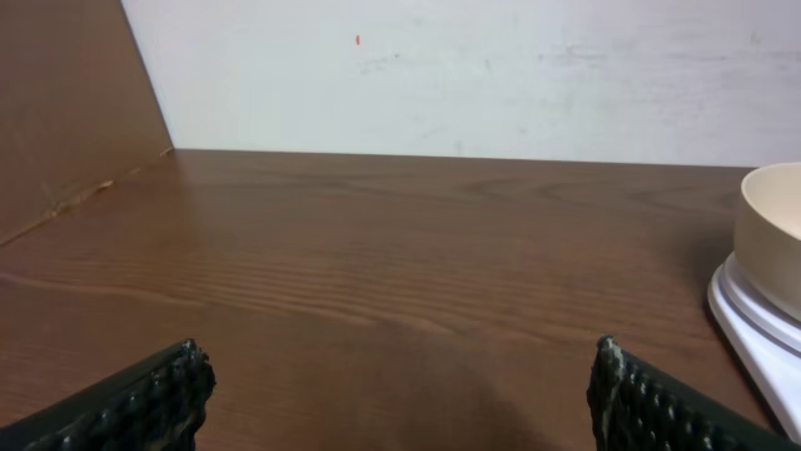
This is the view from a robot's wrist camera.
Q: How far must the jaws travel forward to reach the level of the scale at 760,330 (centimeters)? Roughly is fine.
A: 14 cm.
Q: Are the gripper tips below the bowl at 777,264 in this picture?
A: Yes.
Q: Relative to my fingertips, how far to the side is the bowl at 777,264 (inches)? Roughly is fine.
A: From here, 9 in to the right.
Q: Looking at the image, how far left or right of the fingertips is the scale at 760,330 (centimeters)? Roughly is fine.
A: 24 cm to the right, approximately.
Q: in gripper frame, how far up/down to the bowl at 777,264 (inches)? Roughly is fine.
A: The gripper should go 2 in down.
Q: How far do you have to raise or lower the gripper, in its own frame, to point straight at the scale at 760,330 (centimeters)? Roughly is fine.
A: Go 11 cm down.
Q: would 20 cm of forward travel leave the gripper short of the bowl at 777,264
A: No
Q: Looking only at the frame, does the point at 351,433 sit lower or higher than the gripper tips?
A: In the frame, the point at 351,433 appears lower than the gripper tips.
